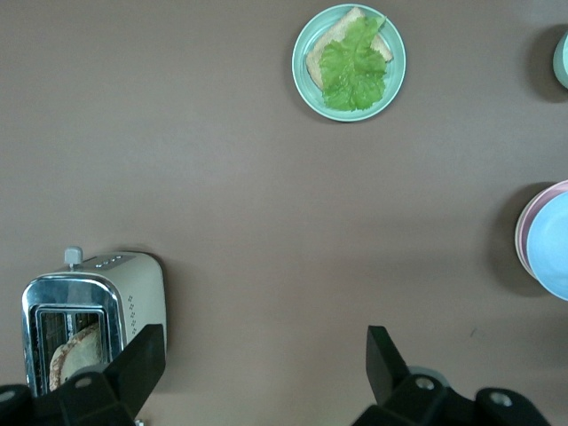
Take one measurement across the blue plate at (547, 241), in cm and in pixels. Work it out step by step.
Physical size ≈ 15.2 cm
Edge pixels: (547, 203), (547, 289)
Size in pixels = 289 − 203 = 86 px
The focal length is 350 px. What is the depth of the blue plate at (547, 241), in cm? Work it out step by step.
Distance from the camera = focal length × physical size ÷ size in pixels = 350 × 15.2 ÷ 86 = 61.9 cm
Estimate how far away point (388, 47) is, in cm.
59.8
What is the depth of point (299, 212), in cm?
64.8
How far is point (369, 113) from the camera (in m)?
0.618
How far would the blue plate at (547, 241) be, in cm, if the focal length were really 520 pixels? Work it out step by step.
Distance from the camera = focal length × physical size ÷ size in pixels = 520 × 15.2 ÷ 86 = 91.9 cm
